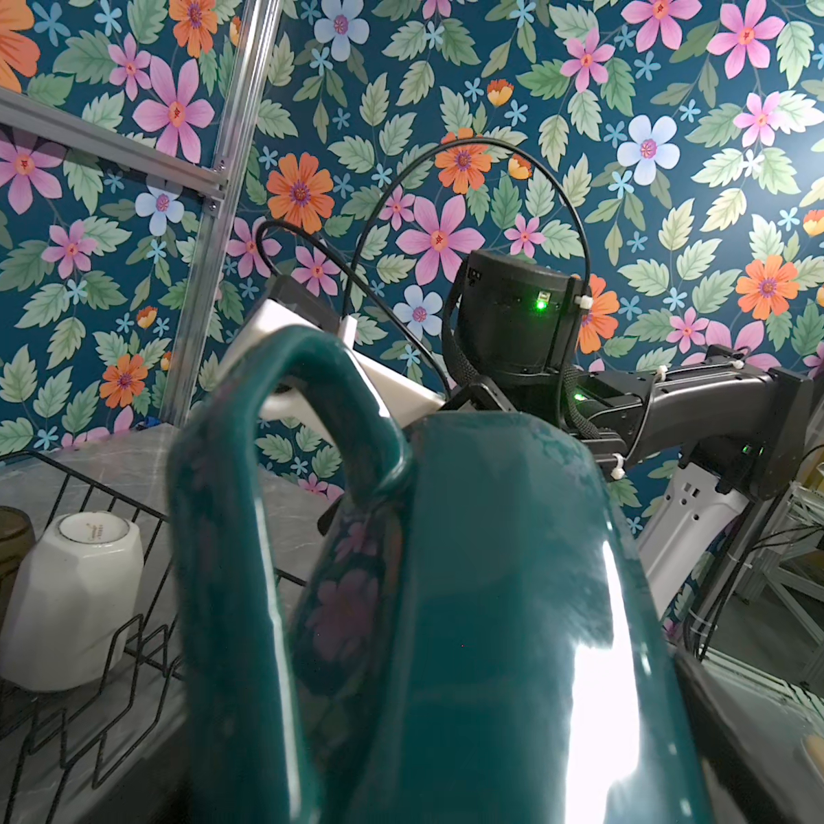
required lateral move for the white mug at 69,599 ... Left.
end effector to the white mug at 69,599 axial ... 7.6 inches.
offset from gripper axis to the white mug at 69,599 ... 11.7 inches to the left, then 7.1 inches down.
